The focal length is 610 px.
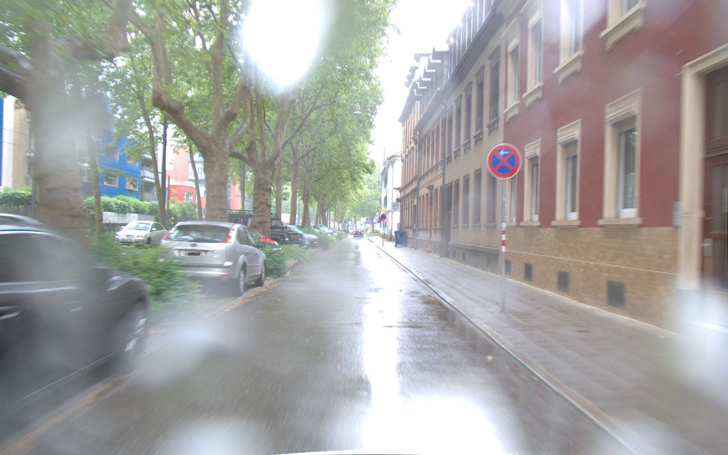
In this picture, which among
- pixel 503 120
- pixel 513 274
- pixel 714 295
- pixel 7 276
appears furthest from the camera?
pixel 503 120

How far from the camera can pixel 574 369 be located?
21.3 ft

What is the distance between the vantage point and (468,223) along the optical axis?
80.5ft

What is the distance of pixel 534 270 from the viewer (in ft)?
49.7

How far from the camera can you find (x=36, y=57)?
30.0ft

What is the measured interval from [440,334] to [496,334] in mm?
801

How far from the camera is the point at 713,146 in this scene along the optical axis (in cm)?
812

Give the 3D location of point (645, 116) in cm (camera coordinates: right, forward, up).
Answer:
(433, 962, 161)

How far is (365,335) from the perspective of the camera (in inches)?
336

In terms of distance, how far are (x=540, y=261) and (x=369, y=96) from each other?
106ft

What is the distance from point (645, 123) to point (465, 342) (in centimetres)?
461

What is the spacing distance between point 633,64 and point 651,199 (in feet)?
7.47

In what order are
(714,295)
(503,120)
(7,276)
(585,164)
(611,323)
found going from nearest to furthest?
(7,276)
(714,295)
(611,323)
(585,164)
(503,120)

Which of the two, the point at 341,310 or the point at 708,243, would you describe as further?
the point at 341,310

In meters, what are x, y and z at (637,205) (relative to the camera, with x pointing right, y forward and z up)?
(4.42, 10.13, 0.29)

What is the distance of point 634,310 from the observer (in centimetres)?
973

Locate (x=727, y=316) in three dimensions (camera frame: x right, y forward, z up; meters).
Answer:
(4.55, 7.81, -1.12)

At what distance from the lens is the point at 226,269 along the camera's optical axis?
12.2m

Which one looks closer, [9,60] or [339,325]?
[339,325]

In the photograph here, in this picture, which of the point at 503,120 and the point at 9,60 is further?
the point at 503,120

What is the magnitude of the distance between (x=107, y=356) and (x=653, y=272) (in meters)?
7.51

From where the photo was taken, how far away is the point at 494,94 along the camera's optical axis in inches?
820

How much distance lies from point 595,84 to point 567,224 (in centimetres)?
292
